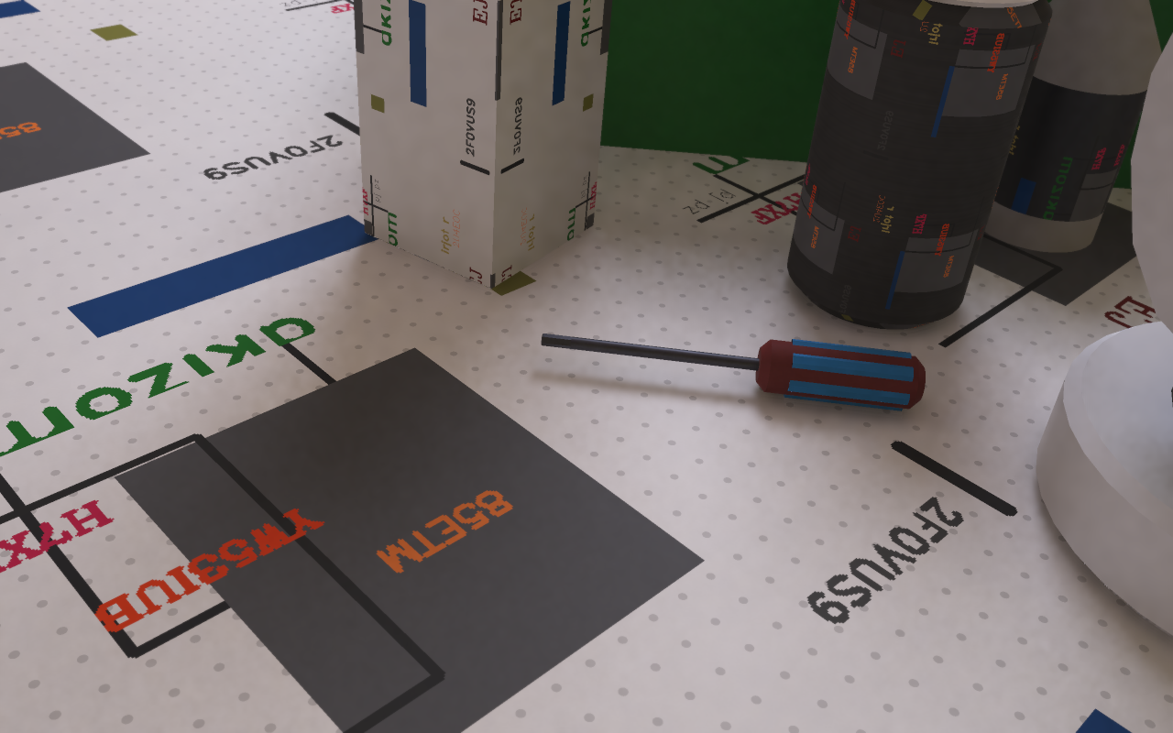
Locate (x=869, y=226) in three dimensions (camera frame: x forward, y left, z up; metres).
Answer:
(0.392, -0.099, 0.049)

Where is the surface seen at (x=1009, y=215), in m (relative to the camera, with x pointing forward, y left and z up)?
(0.478, -0.180, 0.064)

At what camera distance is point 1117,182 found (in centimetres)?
53.7

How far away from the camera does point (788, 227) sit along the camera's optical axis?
1.576 feet

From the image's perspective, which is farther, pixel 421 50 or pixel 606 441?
pixel 421 50

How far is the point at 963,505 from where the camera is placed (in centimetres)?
34.0

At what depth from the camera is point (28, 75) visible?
1.821 ft

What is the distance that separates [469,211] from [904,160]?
0.503ft

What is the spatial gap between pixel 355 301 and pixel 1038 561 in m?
0.24

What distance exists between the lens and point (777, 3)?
494 millimetres

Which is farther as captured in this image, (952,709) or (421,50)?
(421,50)

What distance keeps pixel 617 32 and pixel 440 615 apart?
308mm

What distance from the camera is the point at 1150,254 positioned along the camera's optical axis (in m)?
0.31

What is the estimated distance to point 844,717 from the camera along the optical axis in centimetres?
27.2

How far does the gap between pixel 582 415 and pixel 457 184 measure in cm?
10.3

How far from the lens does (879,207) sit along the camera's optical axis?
38.7 cm

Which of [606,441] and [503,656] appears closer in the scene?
[503,656]
